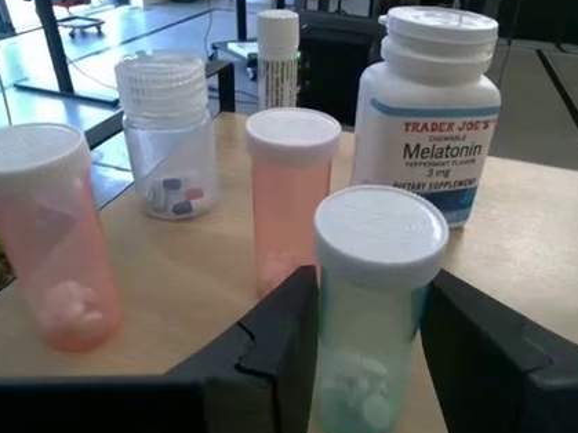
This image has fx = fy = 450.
Question: How far from the white cap seen at (381, 225) is the white labelled bottle seen at (432, 101)?
A: 5cm B: 8cm
Answer: B

Question: am i right that the white cap seen at (381, 225) is further from camera than the spot at pixel (320, 57)
A: Yes B: No
Answer: B

Question: If I drew a straight line from the spot at pixel (195, 3) to the spot at pixel (208, 349), how long would it be?
A: 538cm B: 1905cm C: 1012cm
Answer: A

Question: Find the distance between the spot at pixel (195, 3) and the camera.
A: 205cm B: 483cm C: 314cm
Answer: B

Question: From the camera, how far is the white labelled bottle seen at (432, 101)?
A: 8cm B: 48cm C: 27cm D: 15cm
Answer: D

